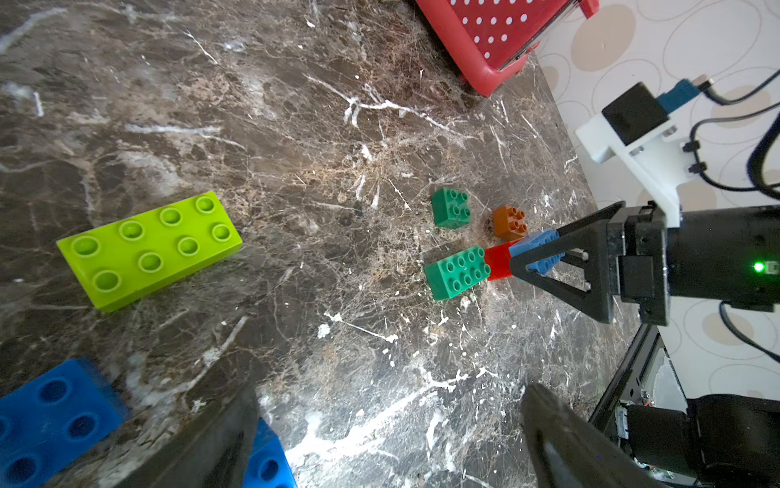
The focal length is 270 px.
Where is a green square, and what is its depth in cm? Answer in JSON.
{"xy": [448, 200], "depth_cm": 26.5}
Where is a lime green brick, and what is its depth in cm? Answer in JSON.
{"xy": [131, 256], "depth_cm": 12.5}
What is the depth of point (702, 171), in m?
0.181
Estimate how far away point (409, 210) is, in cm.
26.0
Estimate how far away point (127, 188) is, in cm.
14.8
